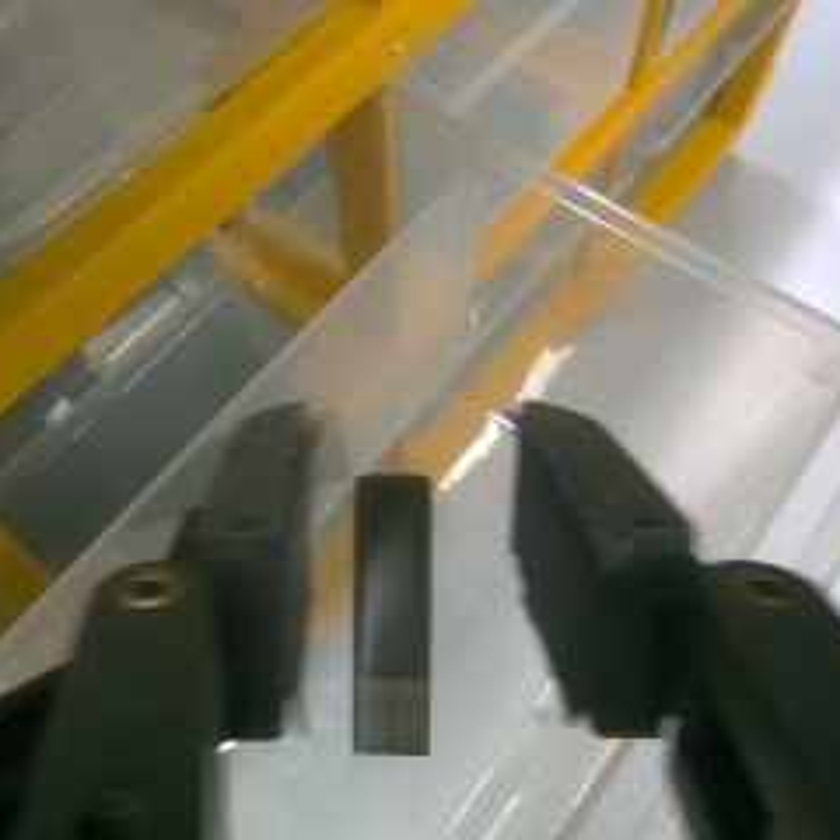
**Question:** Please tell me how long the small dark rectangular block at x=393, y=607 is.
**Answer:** 2 inches

